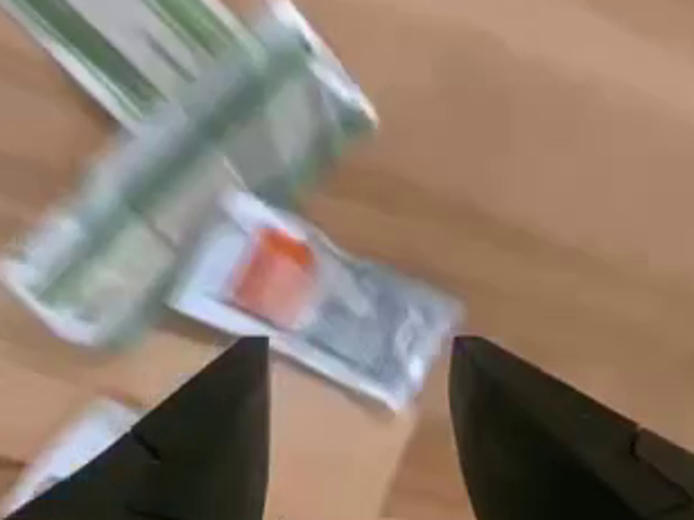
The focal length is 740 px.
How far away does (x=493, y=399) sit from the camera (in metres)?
0.088

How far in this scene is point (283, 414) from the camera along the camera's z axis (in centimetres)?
18.6

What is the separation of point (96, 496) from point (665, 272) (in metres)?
0.161

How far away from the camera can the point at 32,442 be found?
181mm

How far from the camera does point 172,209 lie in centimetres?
16.9

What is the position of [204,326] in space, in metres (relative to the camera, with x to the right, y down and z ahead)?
(-0.035, 0.016, 0.177)

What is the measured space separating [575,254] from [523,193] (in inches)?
0.81

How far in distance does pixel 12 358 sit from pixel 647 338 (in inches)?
6.24

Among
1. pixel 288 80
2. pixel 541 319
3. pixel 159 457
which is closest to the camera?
pixel 159 457

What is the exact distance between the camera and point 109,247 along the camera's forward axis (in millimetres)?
170

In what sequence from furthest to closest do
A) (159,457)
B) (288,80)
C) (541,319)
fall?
1. (541,319)
2. (288,80)
3. (159,457)

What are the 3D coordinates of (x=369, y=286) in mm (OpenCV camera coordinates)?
(5, 6, 179)

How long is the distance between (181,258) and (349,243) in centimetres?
4.0

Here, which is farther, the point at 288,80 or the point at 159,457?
the point at 288,80

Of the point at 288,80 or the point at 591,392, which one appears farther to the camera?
the point at 591,392

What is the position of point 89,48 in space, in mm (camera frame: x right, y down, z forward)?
(-57, -47, 158)

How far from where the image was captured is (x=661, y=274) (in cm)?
18.6

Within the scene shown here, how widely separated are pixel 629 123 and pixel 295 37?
81 mm

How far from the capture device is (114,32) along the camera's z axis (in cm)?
15.7

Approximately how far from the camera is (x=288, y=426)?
18.7cm

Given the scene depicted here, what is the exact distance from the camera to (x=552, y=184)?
0.177 meters

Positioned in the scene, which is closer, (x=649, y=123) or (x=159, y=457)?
(x=159, y=457)

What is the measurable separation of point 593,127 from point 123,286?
0.385ft
